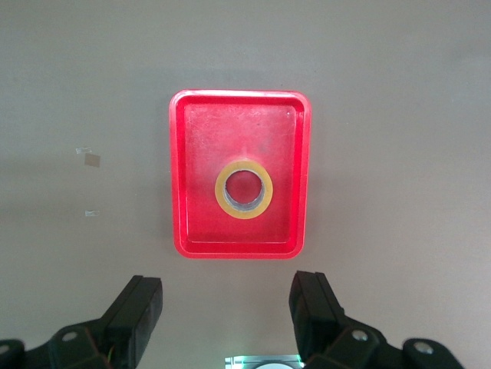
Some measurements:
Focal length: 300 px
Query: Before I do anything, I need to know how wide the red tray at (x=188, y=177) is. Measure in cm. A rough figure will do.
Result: ~27 cm.
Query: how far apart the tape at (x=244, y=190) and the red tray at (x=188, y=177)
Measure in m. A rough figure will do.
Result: ~0.12 m.
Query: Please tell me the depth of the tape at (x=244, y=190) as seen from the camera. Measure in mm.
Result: ~610 mm.
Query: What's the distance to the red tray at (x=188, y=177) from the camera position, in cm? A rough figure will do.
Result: ~60 cm.
